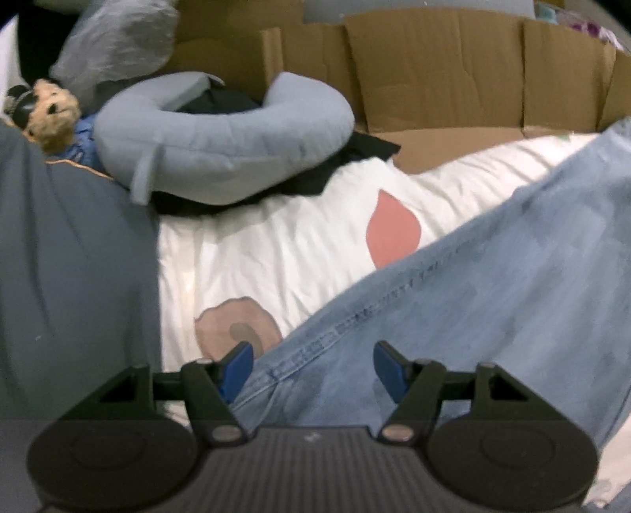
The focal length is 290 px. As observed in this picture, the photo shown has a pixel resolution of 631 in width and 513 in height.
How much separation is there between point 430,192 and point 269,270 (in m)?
0.179

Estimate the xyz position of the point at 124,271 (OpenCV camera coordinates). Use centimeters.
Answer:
(-15.2, -0.1, 20.0)

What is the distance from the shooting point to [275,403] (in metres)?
0.175

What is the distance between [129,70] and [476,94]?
1.638 feet

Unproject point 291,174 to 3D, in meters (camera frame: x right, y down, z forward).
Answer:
(-0.021, -0.088, 0.255)

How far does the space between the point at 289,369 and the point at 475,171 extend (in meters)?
0.291

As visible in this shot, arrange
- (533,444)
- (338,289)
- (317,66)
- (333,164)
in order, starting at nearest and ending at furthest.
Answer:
(533,444), (338,289), (333,164), (317,66)

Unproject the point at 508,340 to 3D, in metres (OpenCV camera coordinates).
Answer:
(0.145, 0.051, 0.182)

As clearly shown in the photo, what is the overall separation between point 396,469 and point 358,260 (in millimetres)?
182

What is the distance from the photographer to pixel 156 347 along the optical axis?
8.43 inches

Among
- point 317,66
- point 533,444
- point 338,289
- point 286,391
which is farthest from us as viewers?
point 317,66

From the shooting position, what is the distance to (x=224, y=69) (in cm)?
31.7

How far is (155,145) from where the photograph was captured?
7.48 inches

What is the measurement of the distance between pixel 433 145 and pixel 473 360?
0.327m

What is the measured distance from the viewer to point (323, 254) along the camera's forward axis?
22.7 centimetres

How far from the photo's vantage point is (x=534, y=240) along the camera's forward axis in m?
0.211

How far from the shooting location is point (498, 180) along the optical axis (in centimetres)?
27.1

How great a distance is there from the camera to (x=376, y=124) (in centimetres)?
41.9

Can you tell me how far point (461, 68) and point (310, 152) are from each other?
309 mm

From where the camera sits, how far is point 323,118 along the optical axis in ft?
0.824

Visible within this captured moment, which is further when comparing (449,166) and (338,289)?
(449,166)

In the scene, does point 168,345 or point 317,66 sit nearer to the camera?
point 168,345

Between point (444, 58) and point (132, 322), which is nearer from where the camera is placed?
point (132, 322)
